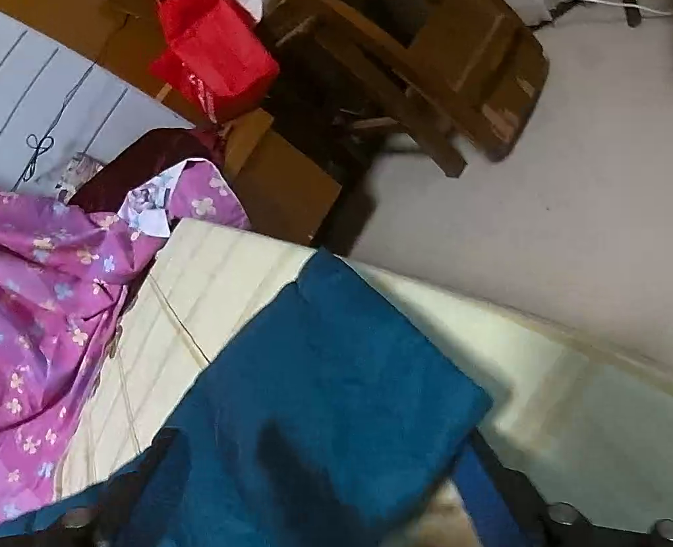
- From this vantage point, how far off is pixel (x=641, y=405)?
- Roughly 8.3 centimeters.
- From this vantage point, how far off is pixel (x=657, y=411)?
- Roughly 7.9 centimeters.
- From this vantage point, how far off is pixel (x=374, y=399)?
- Roughly 14.1 centimeters.
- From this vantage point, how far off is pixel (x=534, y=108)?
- Roughly 78.7 centimeters.
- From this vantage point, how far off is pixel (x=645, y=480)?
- Roughly 7.2 centimeters.
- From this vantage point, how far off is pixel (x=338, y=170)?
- Roughly 109.2 centimeters.
